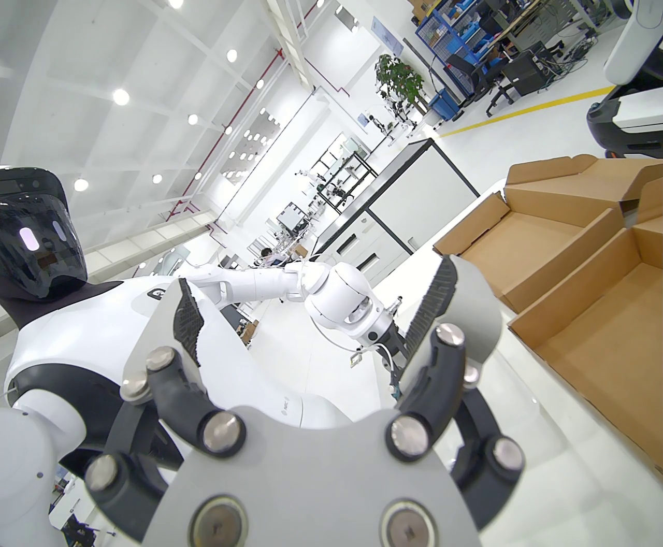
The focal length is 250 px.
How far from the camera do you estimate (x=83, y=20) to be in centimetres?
229.9

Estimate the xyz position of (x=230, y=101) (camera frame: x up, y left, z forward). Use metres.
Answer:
(3.422, 1.813, 5.051)

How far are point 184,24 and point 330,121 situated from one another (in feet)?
10.044

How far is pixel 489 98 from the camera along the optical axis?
3754 mm

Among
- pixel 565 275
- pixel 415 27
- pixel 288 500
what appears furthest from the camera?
pixel 415 27

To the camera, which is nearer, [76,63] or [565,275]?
[565,275]

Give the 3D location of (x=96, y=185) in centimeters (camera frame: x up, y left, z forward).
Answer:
(133.1, 358.6, 392.7)

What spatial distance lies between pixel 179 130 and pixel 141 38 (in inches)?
64.32

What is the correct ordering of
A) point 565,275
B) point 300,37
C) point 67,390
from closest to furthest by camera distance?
point 67,390 → point 565,275 → point 300,37

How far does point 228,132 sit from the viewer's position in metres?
5.518

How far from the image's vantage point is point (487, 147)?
2.748 m

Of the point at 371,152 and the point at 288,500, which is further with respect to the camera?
the point at 371,152

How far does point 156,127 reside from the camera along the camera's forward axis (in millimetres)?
4062

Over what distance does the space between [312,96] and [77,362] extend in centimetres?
630.3

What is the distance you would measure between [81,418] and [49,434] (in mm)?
34

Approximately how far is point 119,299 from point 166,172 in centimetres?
565.9

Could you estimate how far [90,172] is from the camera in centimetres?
368.5

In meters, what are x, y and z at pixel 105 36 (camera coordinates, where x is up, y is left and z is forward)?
(2.673, 2.433, 2.594)

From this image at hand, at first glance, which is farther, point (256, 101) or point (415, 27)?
point (256, 101)

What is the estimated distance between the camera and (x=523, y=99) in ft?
9.174

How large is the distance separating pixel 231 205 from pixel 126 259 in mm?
2364

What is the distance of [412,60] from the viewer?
4.026 meters

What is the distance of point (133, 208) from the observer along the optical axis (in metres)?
4.865
